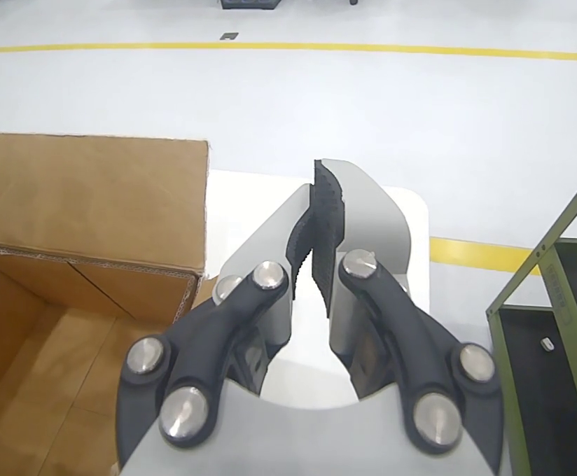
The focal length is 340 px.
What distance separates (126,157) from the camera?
0.312 metres

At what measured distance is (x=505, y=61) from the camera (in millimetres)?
1712

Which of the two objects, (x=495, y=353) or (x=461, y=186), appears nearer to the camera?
(x=495, y=353)

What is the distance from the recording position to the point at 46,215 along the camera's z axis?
0.350 meters

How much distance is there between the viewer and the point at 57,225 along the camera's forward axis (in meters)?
0.349

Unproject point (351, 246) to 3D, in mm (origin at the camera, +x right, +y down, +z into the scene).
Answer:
(18, 2, 102)

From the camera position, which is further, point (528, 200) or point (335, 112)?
point (335, 112)

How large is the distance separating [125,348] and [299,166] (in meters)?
1.123

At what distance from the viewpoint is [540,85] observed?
156.3 cm

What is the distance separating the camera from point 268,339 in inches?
3.72

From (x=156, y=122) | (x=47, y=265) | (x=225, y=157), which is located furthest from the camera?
(x=156, y=122)

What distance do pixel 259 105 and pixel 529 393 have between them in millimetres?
1640

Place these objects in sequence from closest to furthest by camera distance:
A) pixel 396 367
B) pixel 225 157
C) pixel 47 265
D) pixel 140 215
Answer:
pixel 396 367 < pixel 140 215 < pixel 47 265 < pixel 225 157

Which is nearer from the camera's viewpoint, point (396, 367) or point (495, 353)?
point (396, 367)

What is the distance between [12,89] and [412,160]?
263.3 cm

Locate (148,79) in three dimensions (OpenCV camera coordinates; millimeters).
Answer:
(-908, -999, 2069)

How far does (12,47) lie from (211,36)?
1.784m

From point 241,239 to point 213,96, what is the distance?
159.4cm

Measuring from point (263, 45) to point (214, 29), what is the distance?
526 mm

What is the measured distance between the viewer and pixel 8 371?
469mm

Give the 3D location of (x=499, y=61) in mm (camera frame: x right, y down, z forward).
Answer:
(1236, -1031, 1728)

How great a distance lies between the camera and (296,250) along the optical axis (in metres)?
0.109

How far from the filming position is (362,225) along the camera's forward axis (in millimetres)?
103
